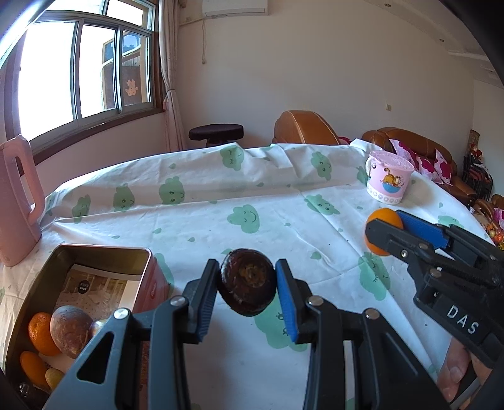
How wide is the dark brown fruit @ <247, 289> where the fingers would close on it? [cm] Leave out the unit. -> 3.7
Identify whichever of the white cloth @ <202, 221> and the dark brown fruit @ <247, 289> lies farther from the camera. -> white cloth
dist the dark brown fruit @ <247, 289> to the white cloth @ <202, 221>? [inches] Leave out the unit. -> 7.0
